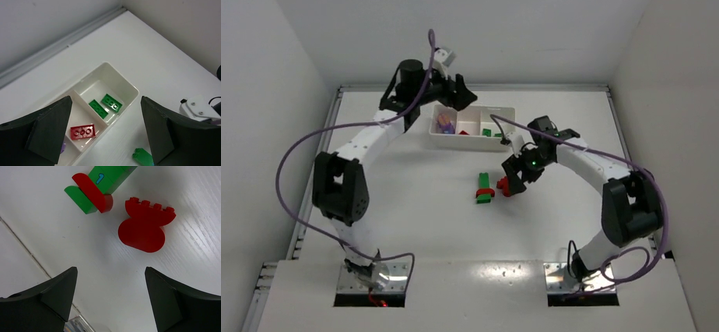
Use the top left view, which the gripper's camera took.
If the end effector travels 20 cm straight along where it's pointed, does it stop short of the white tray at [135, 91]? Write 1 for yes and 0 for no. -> 0
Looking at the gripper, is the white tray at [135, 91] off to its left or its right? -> That's right.
